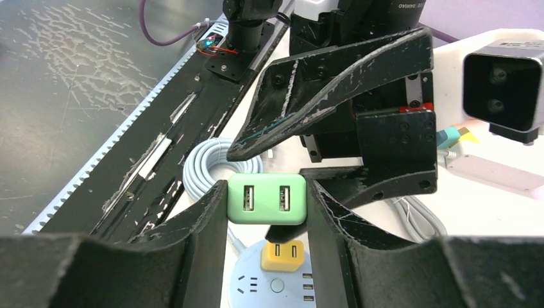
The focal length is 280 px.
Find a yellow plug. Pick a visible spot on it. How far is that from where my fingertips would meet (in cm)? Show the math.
Where the fingertips would meet: pixel (267, 186), depth ≈ 15.0 cm
Yellow plug: pixel (282, 256), depth ≈ 28.7 cm
Forward = object depth − fingertip depth = 28.7 − 15.0 = 13.7 cm
Right of the fingertips ≈ 1.4 cm
Down from the fingertips ≈ 8.8 cm
Distance = √(forward² + right² + down²) = √(13.7² + 1.4² + 8.8²) = 16.3 cm
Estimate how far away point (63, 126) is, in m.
0.39
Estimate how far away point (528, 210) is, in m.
0.47
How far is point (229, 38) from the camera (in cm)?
51.9
